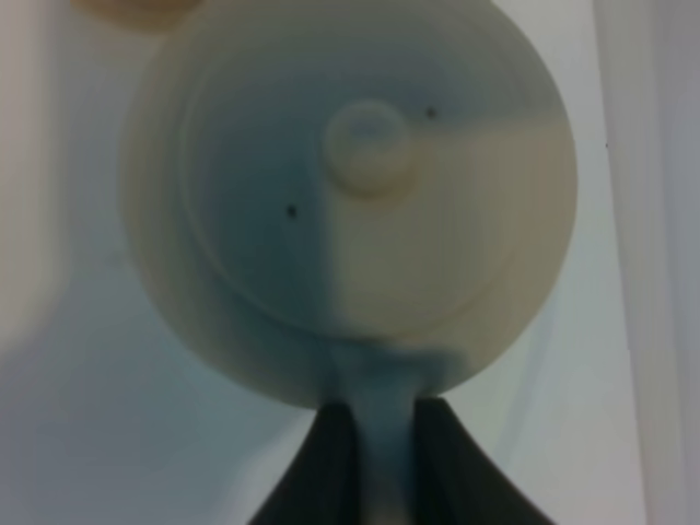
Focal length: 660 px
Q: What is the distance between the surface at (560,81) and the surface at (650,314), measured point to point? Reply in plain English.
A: The 3D distance between the surface at (560,81) and the surface at (650,314) comes to 138 mm.
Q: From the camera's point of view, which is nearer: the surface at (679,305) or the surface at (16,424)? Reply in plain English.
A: Comparing the surface at (679,305) and the surface at (16,424), the smaller distance from the camera belongs to the surface at (16,424).
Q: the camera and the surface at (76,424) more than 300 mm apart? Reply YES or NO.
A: NO.
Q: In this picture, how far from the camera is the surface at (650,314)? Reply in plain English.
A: The distance between the lens and the surface at (650,314) is 337 mm.
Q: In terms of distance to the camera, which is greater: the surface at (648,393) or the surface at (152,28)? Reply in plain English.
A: Of the pair the surface at (648,393) and the surface at (152,28), the one farther out is the surface at (648,393).
